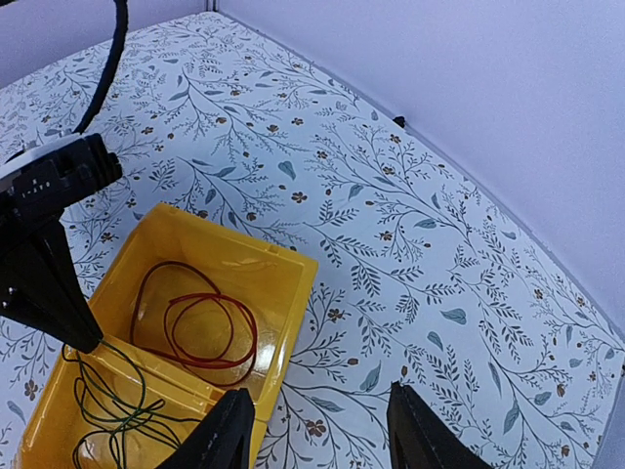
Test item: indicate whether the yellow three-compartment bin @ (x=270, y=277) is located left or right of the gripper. The yellow three-compartment bin @ (x=270, y=277) lies to the gripper's left.
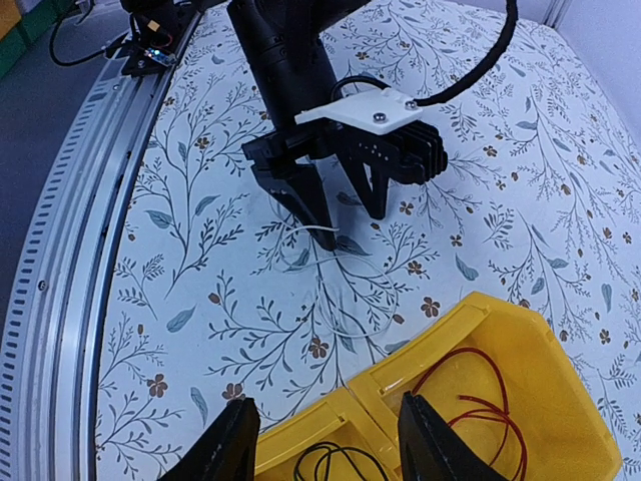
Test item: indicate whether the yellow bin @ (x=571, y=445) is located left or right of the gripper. The yellow bin @ (x=571, y=445) lies to the gripper's right.
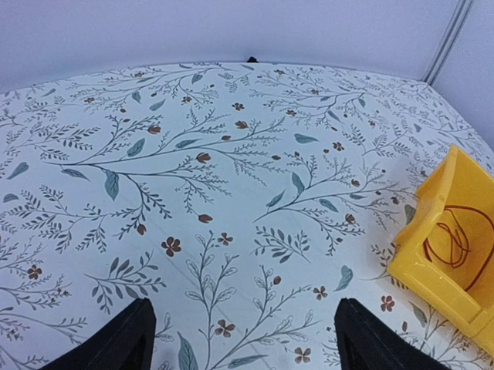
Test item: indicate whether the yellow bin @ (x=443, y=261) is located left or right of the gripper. The yellow bin @ (x=443, y=261) lies to the gripper's right.
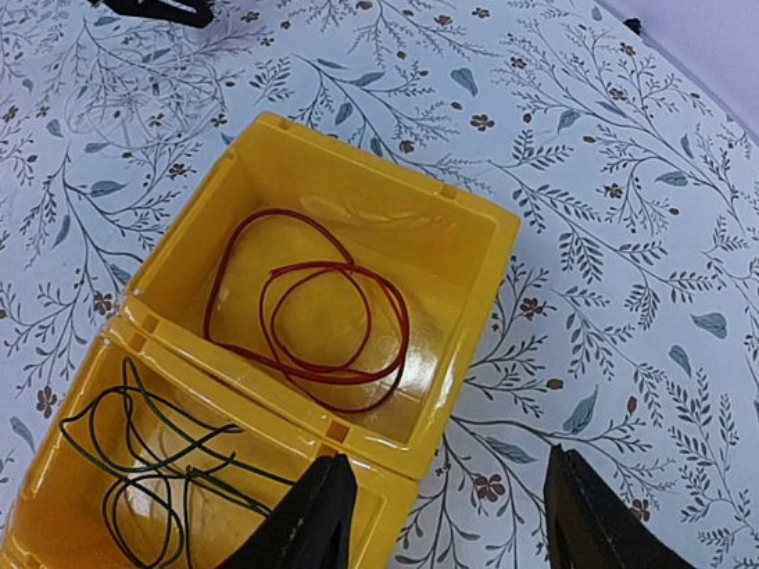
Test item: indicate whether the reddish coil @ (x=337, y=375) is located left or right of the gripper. The reddish coil @ (x=337, y=375) lies to the gripper's left.
